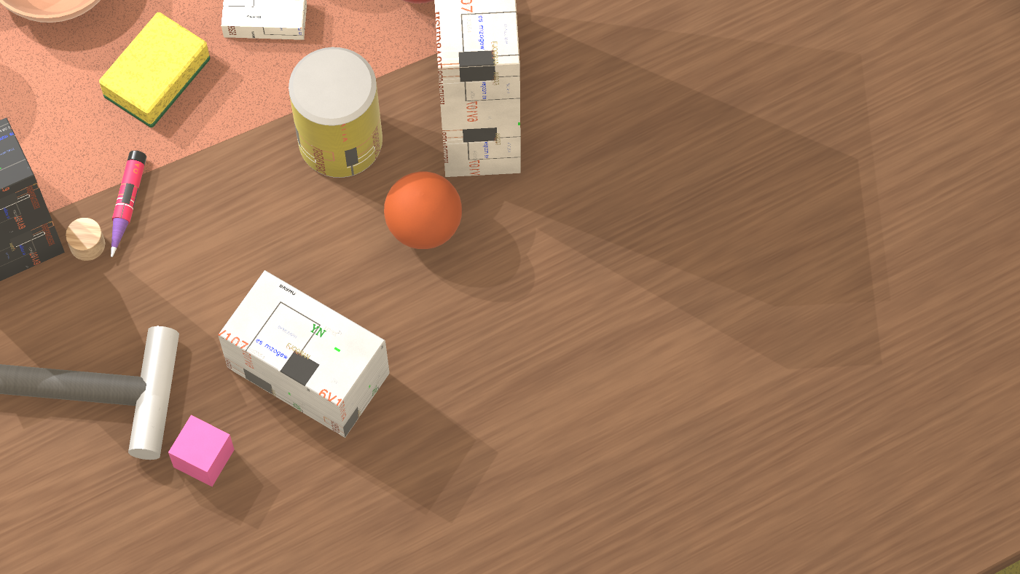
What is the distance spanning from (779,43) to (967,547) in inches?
19.27

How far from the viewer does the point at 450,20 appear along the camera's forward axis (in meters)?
2.166

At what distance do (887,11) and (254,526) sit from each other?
73.1 cm

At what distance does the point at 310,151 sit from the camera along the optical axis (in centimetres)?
230.3

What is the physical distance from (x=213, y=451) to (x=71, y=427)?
0.135 meters

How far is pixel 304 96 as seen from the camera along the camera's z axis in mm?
2246

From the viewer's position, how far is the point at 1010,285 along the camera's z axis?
229.3 cm

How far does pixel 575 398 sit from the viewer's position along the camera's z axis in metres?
2.255

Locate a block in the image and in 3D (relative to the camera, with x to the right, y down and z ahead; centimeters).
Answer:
[201,450], at (-25.4, 13.5, 220.0)

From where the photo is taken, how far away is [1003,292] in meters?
2.290

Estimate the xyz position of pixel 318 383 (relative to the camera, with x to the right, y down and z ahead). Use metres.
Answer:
(-0.157, 0.079, 2.181)

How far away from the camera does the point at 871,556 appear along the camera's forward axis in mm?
2198

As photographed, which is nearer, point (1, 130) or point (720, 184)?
point (1, 130)

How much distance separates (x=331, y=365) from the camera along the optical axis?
2.187 meters

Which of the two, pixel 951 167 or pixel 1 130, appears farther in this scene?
pixel 951 167

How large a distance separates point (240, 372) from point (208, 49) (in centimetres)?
30.6

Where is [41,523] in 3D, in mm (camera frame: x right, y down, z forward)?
(-388, 196, 2215)
